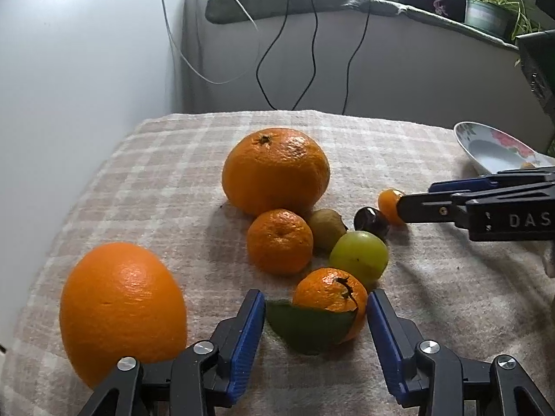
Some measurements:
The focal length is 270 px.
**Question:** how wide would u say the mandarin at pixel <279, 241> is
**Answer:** About 3.7cm.

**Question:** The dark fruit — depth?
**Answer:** About 17.1cm.

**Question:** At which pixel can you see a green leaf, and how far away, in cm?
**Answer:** <309, 327>, 10.3cm

